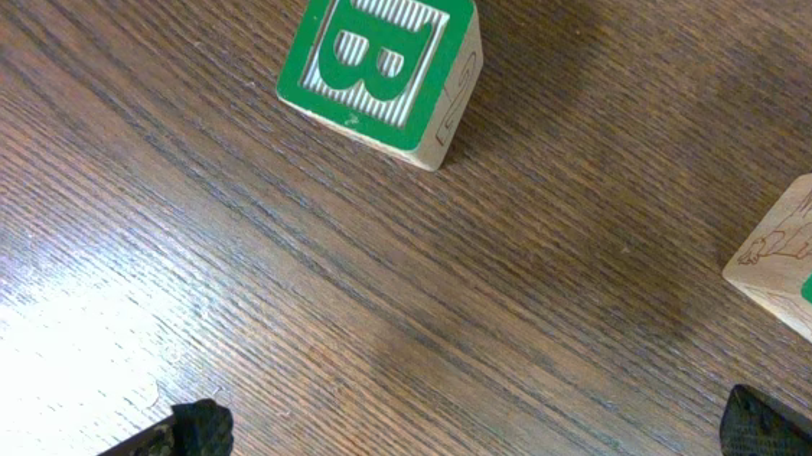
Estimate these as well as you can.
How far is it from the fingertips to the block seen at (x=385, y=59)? 7.4 centimetres.
